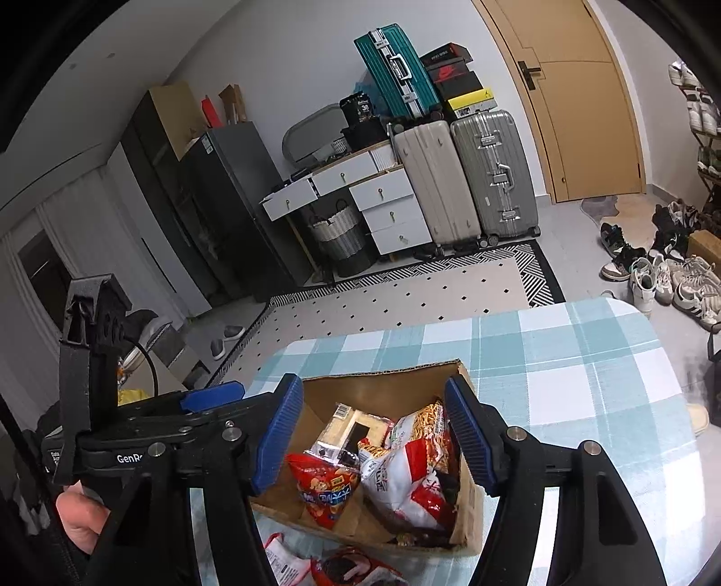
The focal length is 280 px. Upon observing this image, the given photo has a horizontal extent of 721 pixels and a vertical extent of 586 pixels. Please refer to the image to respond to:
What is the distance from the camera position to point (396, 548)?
11.9cm

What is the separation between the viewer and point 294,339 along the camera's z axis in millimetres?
1530

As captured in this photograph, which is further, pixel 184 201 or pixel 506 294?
pixel 184 201

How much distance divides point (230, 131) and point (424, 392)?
2174 millimetres

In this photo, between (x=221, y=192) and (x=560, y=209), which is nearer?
(x=560, y=209)

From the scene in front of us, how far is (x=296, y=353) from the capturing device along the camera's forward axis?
54.1cm

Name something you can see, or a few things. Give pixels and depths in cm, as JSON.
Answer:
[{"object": "white-and-red bag", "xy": [401, 482], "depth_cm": 16.2}]

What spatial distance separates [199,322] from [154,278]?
861 millimetres

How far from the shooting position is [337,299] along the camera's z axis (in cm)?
171.8

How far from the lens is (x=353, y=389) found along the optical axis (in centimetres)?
27.6

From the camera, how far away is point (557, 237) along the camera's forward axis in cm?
125.1

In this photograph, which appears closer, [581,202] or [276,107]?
[581,202]

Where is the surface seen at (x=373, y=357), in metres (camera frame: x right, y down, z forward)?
(-0.001, 0.073, 0.437)

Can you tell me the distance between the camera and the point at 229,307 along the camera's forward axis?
2564mm

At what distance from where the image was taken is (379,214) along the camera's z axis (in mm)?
1573

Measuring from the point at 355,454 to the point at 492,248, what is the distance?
1.465m

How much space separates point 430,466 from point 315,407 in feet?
0.550

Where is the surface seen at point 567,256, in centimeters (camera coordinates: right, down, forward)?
(94.6, -27.1, 109.8)
